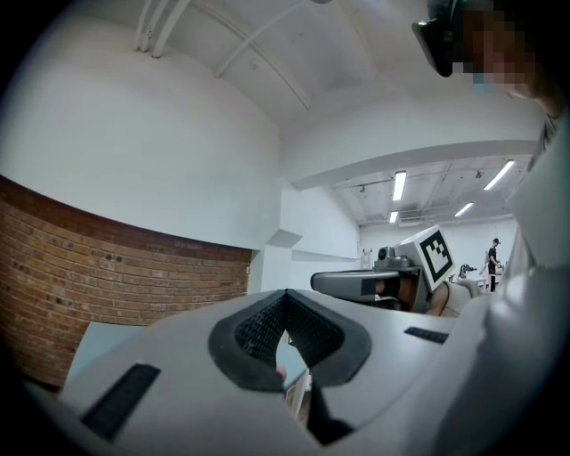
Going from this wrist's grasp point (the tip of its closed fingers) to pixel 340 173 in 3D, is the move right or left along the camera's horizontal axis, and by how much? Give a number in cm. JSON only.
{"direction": "right", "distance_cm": 50.8}

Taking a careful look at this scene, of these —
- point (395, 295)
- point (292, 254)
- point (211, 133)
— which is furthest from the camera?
point (292, 254)

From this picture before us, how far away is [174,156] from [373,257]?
7253 millimetres

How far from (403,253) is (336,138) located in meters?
1.400

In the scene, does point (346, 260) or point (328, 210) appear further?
point (346, 260)

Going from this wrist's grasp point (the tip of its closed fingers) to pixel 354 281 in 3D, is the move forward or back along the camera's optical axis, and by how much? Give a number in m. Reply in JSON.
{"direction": "forward", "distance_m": 0.021}

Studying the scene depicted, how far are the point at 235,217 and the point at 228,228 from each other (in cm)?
11.5

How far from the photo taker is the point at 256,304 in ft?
0.266

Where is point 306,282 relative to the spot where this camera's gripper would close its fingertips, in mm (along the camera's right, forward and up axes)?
(371, 2155, -972)

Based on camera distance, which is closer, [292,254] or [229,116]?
[229,116]

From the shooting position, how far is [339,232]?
3418 millimetres

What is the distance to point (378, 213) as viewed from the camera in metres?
4.625

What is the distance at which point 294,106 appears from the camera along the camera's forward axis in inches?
55.89

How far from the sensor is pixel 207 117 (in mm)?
888

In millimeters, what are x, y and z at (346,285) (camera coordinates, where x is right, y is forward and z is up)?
(68, 134, -67)

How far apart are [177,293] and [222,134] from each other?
1.348 metres

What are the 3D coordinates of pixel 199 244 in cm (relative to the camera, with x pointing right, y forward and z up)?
(-67.1, 95.1, -15.3)

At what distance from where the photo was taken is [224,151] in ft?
3.406

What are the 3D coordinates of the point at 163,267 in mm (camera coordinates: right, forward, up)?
(-834, 712, -292)

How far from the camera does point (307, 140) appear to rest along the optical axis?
55.35 inches

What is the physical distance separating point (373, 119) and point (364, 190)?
2.308 m

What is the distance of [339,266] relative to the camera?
12.481 ft

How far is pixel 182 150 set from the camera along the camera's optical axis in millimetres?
744

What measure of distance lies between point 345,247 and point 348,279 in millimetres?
4039

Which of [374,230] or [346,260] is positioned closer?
[346,260]

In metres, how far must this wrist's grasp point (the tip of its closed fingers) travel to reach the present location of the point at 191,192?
0.998

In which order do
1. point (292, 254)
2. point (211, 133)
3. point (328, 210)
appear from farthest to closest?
point (328, 210), point (292, 254), point (211, 133)
